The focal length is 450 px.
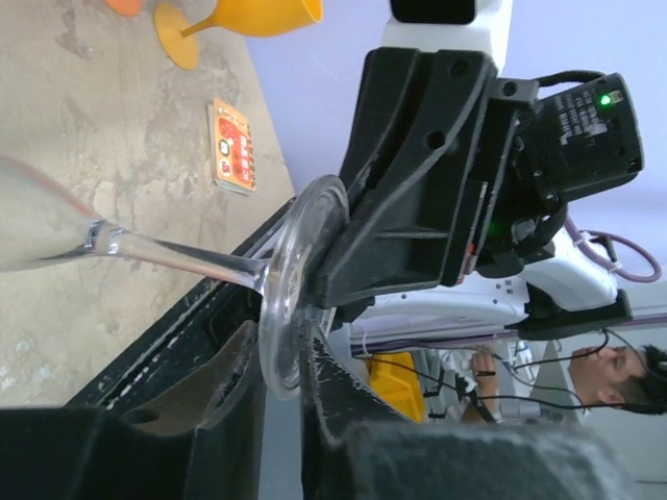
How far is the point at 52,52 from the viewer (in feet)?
1.127

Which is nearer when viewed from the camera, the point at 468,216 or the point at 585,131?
the point at 468,216

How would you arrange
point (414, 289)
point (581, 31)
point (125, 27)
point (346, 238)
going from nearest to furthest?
point (346, 238) < point (414, 289) < point (125, 27) < point (581, 31)

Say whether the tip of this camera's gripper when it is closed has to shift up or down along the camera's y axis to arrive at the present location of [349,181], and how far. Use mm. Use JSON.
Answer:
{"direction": "up", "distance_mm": 53}

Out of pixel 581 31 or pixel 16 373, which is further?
pixel 581 31

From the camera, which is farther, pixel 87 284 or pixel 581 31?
pixel 581 31

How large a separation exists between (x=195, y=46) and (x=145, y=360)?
15.04 inches

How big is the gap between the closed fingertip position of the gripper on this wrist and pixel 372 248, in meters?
0.048

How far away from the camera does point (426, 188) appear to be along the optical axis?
200 millimetres

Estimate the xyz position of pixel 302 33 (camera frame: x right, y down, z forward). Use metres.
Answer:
(-0.048, -0.328, 0.679)

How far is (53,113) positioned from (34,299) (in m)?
0.147

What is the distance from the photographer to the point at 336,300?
0.513 ft

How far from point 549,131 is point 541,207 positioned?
0.213 feet

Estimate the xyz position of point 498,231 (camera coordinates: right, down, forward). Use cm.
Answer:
(11.0, -1.2, 30.7)

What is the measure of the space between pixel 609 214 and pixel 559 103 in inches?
21.02

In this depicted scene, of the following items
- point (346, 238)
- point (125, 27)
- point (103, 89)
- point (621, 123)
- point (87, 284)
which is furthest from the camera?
point (125, 27)

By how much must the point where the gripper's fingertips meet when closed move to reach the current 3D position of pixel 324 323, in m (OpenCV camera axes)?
(0.014, 0.000, 0.014)

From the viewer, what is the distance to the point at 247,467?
96 mm

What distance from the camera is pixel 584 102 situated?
24.1cm

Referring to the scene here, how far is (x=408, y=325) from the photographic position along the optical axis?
821 millimetres

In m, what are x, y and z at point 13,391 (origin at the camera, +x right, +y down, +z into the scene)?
(-0.206, 0.091, 0.272)

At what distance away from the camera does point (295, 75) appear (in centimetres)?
70.5

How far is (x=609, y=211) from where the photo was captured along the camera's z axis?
0.692 m

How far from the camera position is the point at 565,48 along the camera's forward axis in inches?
24.20

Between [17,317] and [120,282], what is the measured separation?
0.307ft

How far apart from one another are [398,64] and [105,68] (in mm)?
321

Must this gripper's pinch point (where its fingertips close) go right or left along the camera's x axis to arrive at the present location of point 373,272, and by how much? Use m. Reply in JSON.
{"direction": "right", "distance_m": 0.033}
